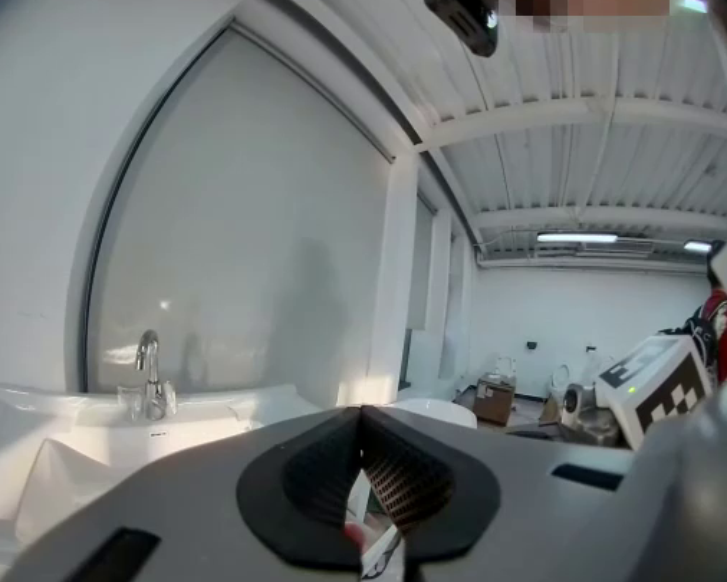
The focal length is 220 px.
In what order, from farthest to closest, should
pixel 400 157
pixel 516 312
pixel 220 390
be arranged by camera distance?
1. pixel 516 312
2. pixel 400 157
3. pixel 220 390

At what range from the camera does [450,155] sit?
77.67 inches

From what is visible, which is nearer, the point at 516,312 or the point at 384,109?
the point at 384,109

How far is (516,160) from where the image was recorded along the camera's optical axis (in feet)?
5.882

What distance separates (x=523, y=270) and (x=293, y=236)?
14.075 feet

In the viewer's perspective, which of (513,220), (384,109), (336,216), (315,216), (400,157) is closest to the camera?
(315,216)

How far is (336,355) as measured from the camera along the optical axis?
119.0 centimetres

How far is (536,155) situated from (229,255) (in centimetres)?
267.2

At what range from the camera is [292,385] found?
2.571 ft

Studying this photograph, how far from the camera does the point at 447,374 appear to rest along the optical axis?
2.719 m

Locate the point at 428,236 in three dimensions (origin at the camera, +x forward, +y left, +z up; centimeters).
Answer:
(239.8, -74.2, 62.8)

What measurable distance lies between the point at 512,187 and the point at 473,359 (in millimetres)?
2896

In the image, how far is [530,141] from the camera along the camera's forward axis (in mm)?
1504

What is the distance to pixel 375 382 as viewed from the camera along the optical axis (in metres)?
1.391

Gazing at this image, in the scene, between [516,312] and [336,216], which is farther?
[516,312]

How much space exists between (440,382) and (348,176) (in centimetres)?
234.6

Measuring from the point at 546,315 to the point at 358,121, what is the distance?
421.2 cm

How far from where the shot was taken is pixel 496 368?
3.259m

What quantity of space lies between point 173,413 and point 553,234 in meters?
3.874

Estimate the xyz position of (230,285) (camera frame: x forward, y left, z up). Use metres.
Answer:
(0.744, 0.502, 0.028)

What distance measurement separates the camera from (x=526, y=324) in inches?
134.12

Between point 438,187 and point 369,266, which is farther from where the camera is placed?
point 438,187

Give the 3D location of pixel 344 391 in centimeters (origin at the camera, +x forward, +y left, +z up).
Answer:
(122.8, 11.7, -61.1)
